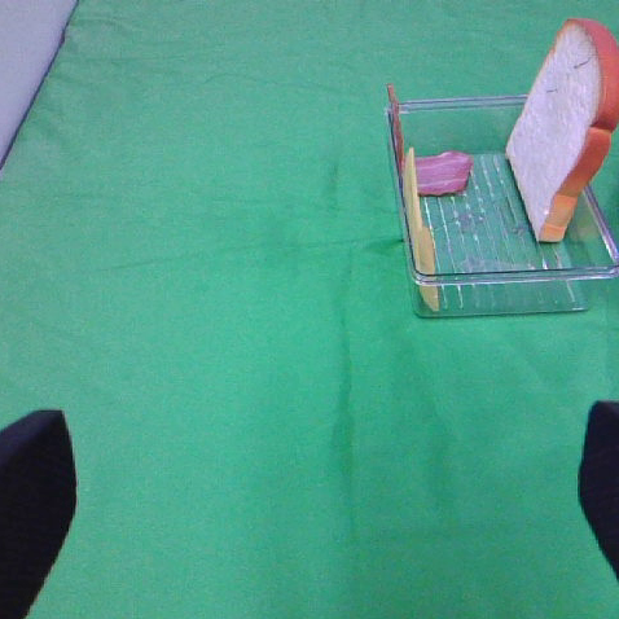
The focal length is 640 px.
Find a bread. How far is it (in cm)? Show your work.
Position in the image: (560, 136)
Endpoints: (527, 211), (609, 33)
Apparent span = √((609 − 527)² + (211 − 33)²) = 196 px
Real span ≈ 13.4 cm
Distance = focal length × real span / apparent span = 640 × 13.4 / 196 = 43.8 cm
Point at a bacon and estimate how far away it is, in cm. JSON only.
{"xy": [446, 171], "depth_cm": 52.4}
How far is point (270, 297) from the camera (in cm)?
45.5
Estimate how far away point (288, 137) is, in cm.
57.1
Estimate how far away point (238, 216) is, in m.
0.508
